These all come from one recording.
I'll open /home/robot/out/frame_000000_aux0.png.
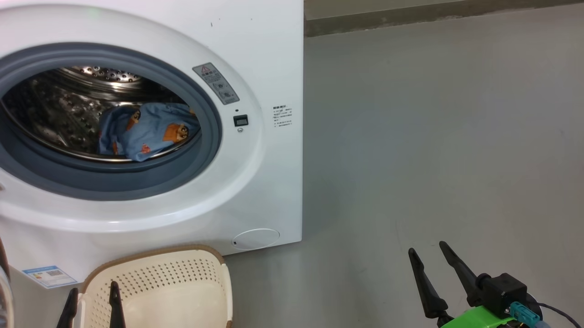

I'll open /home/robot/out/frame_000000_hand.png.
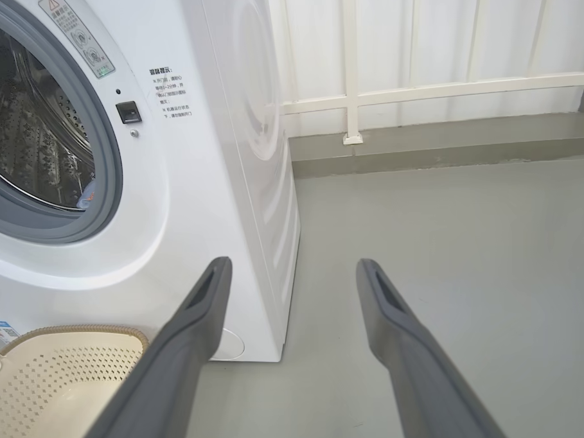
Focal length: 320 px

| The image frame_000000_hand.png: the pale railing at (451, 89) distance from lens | 1004 mm |
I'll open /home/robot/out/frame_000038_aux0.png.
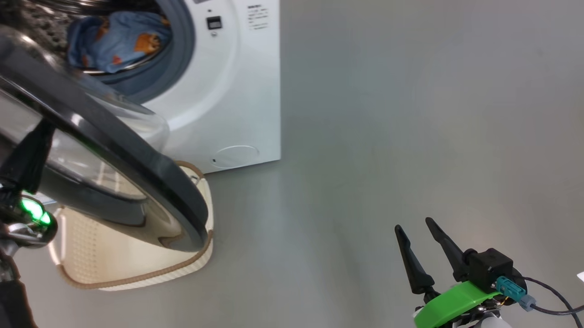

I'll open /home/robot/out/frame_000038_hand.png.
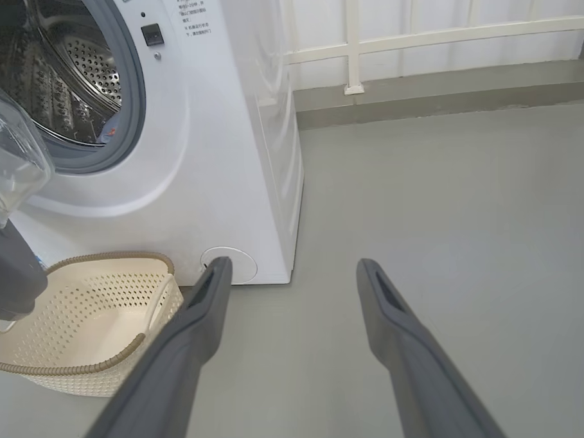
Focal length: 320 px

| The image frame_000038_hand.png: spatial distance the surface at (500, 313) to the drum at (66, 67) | 931 mm |
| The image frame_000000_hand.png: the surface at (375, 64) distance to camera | 1004 mm |
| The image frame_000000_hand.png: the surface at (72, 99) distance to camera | 313 mm |
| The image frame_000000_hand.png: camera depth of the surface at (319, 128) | 1113 mm |
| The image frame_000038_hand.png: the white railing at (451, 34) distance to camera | 994 mm |
